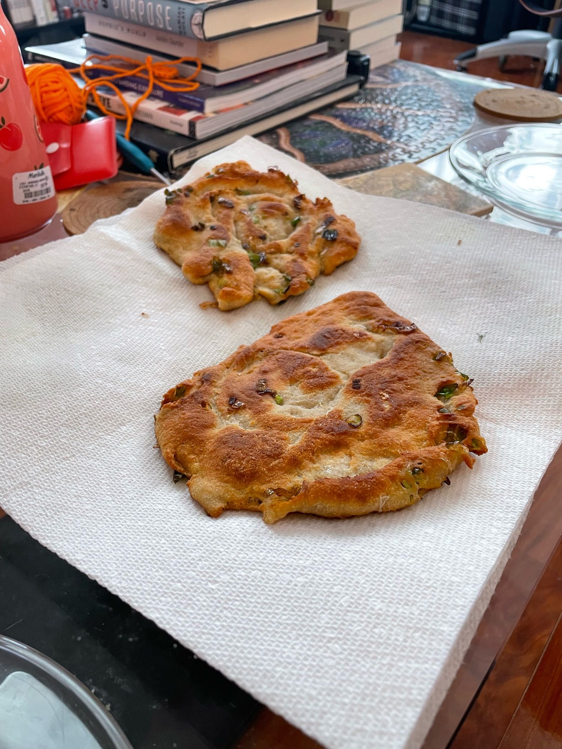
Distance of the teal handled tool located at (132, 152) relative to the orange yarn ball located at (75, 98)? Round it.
Approx. 6 cm

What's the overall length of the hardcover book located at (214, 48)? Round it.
Approx. 18 cm

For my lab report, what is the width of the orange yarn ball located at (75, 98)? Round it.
Approx. 7 cm

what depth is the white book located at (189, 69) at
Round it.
Approx. 76 cm

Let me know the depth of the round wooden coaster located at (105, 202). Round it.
Approx. 70 cm

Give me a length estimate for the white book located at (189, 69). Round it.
Approx. 25 cm

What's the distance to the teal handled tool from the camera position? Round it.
Approx. 73 cm

